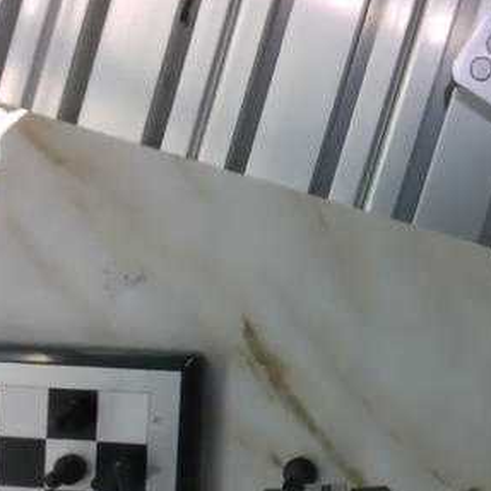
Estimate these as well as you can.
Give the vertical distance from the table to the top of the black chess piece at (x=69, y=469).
1 inch.
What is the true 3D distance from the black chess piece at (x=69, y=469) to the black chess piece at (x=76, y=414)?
1 inch.
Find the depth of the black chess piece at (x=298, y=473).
14 inches.
